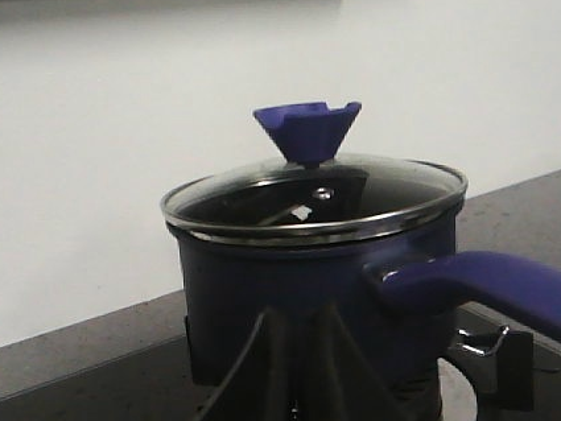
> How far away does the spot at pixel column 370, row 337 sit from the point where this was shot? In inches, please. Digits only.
12.0
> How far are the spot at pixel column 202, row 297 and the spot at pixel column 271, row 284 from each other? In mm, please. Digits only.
42
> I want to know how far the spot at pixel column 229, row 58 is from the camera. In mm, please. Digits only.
596
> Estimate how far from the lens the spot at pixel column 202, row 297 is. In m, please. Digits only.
0.322
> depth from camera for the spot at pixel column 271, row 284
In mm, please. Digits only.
299
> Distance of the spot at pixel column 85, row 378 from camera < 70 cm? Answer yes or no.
yes
